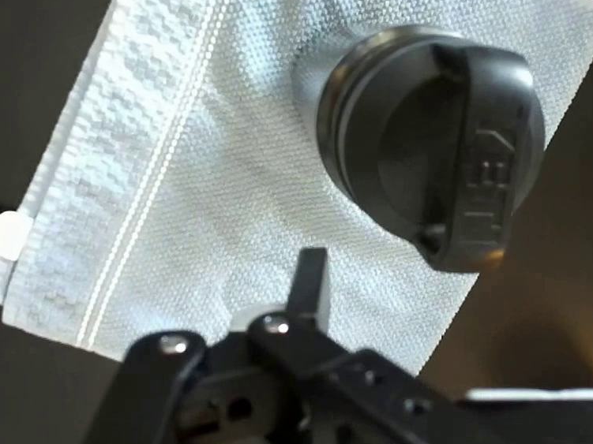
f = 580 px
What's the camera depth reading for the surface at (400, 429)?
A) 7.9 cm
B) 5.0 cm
A
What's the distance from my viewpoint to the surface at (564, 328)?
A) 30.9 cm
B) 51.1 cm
B
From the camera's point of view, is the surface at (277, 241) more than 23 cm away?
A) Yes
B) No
A
